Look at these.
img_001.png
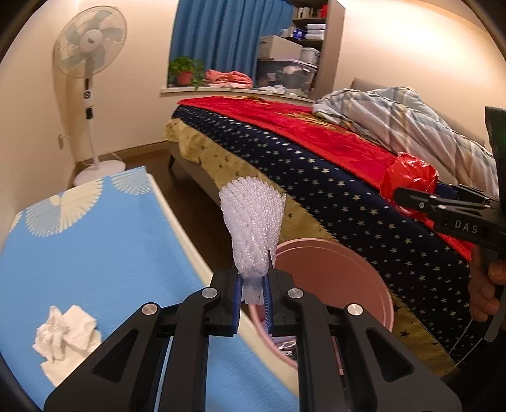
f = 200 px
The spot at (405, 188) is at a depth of 0.145 meters.
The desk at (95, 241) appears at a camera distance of 0.256 meters.
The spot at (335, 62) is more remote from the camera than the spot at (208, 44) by 0.405 meters.
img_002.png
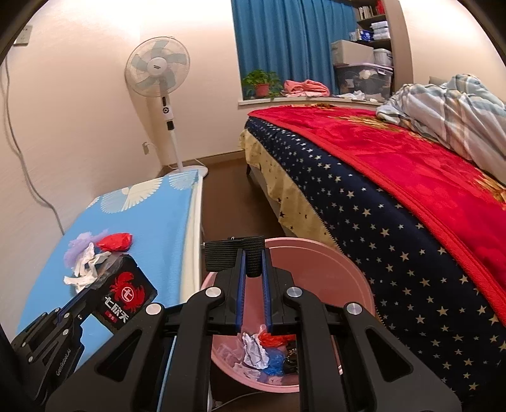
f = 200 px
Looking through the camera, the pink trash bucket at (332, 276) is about 0.301 meters away.
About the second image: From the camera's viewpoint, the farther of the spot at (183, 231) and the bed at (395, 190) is the spot at (183, 231).
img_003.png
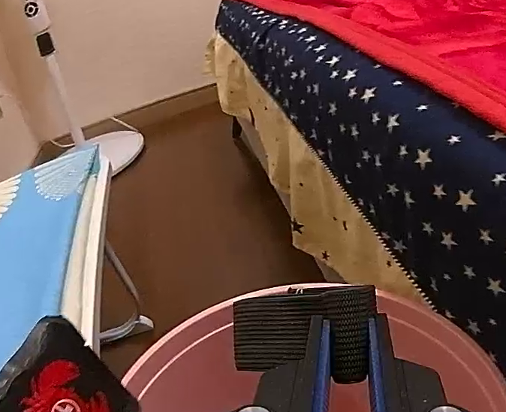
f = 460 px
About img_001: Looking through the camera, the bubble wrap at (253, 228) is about 0.127 meters away.
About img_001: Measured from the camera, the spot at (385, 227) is 0.275 meters away.
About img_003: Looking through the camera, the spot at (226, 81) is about 0.858 meters away.
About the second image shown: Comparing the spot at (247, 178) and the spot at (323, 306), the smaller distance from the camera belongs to the spot at (323, 306).
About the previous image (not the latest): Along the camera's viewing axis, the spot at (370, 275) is 0.229 meters out.
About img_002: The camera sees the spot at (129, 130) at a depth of 0.957 meters.
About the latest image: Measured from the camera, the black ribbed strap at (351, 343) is 0.119 meters away.
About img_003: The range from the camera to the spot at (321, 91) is 0.372 meters.
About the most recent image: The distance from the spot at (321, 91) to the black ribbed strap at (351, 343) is 0.286 meters.
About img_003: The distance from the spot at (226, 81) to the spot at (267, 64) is 0.320 meters.
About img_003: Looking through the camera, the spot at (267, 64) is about 0.551 meters away.
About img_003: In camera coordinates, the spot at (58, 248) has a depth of 0.420 meters.
